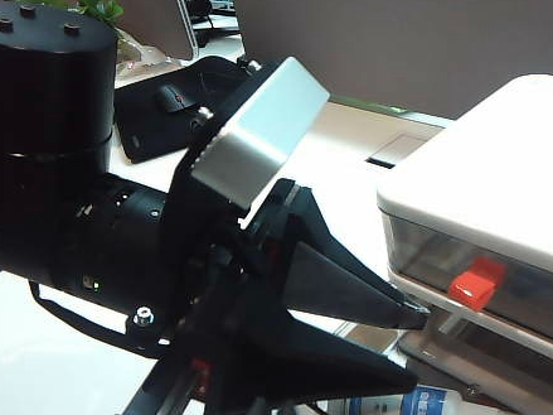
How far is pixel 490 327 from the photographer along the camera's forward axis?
0.27m

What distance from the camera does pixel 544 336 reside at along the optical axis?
0.812ft

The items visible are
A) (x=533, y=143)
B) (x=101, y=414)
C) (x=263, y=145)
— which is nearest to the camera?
(x=263, y=145)

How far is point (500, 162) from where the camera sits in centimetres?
28.3

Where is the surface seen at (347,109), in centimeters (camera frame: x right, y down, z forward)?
(12.4, -17.3, 99.9)

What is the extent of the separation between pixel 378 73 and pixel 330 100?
15.2 centimetres

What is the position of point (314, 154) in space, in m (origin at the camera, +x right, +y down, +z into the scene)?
(0.058, -0.082, 0.882)

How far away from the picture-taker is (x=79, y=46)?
0.22 meters

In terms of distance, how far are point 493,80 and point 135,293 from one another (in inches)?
25.02

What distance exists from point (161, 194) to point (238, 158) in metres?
0.09

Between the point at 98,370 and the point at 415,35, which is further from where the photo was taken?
the point at 415,35

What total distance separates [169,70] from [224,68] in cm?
19.4

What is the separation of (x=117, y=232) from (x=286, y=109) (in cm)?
9.6

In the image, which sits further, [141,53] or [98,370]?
[141,53]

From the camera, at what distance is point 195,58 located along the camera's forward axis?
1.33 metres

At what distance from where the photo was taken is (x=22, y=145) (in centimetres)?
23.3

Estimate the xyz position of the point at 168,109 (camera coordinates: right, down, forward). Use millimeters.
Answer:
(-197, -181, 1076)

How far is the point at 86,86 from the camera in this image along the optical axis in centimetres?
23.1

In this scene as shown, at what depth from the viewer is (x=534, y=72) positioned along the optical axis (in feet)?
2.25

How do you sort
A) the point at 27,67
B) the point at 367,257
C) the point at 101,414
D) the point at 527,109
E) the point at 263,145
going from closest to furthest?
1. the point at 263,145
2. the point at 27,67
3. the point at 527,109
4. the point at 101,414
5. the point at 367,257

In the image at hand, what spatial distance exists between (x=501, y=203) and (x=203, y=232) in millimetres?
134

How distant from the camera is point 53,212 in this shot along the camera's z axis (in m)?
0.25

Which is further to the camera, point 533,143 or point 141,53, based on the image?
point 141,53
